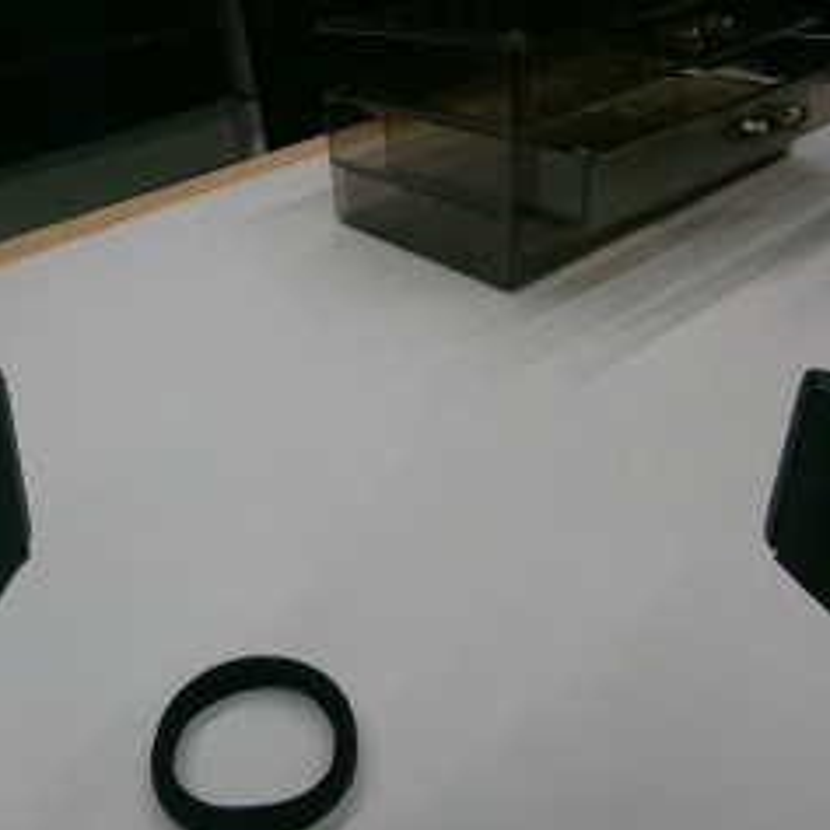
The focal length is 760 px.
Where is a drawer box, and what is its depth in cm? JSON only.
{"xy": [516, 152], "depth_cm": 30.7}
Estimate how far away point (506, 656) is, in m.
0.19
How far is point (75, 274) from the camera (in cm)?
41.5
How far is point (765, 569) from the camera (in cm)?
20.3
